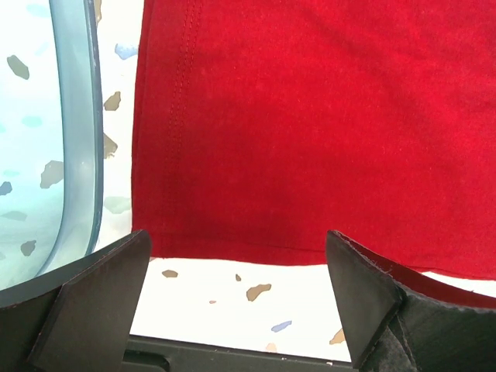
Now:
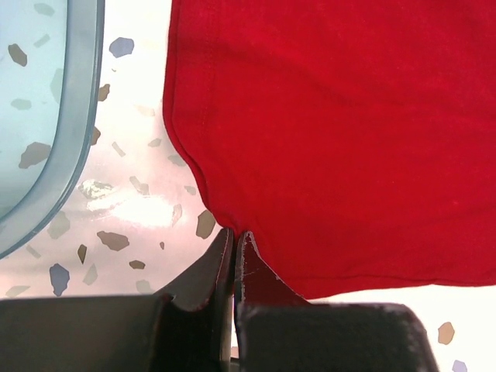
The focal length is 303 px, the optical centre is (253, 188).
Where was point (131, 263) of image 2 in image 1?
[163, 272]
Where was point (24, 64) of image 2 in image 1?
[26, 78]
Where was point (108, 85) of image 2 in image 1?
[118, 92]
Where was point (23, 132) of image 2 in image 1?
[38, 151]
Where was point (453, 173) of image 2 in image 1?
out of view
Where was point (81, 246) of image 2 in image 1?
hidden
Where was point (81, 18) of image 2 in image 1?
[79, 17]
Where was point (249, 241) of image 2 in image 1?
on the gripper
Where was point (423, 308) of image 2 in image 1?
hidden
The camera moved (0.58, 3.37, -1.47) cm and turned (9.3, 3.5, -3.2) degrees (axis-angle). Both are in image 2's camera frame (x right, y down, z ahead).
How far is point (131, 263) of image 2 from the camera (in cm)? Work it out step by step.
In image 1: (163, 272)
Lens distortion: small
Corrected for the turn = (163, 272) rotated by (-9.3, -3.5, 3.2) degrees = (130, 324)
Shift in y = 324 - 263 = 61 px
Pixels from centre = 324 - 188 = 136 px
Depth = (focal length * move down - pixels from centre * move ahead) / shift = (303 * 3.37 - 136 * (-1.47)) / 61 = (1021.11 - (-199.92)) / 61 = 1221.03 / 61 = 20.0 cm
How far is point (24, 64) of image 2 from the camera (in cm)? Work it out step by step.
In image 1: (26, 78)
Lens distortion: small
Corrected for the turn = (26, 78) rotated by (-9.3, -3.5, 3.2) degrees = (13, 114)
Shift in y = 114 - 64 = 50 px
Pixels from centre = 114 - 188 = -74 px
Depth = (focal length * move down - pixels from centre * move ahead) / shift = (303 * 3.37 - (-74) * (-1.47)) / 50 = (1021.11 - 108.78) / 50 = 912.33 / 50 = 18.2 cm
